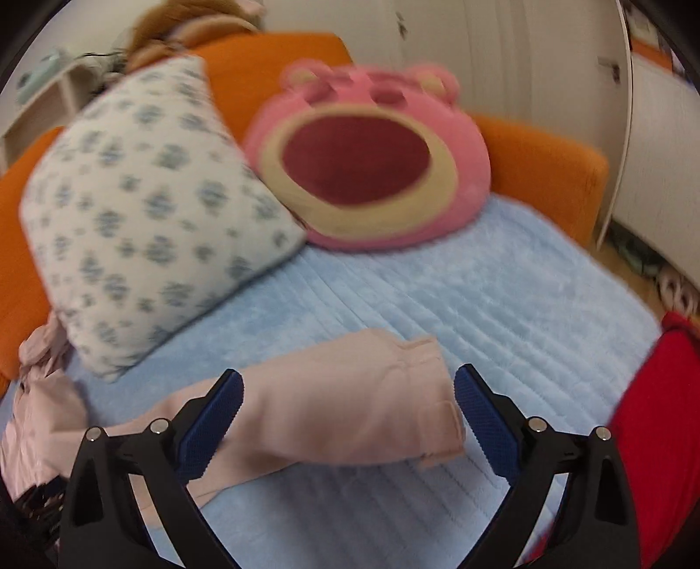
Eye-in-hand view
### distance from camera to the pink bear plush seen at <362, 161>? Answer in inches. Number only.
11

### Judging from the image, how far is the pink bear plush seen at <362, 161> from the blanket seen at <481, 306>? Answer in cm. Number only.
19

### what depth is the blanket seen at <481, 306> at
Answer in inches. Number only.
9

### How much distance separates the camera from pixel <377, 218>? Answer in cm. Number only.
29

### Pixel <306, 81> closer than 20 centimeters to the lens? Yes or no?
No

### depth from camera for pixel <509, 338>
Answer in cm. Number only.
20

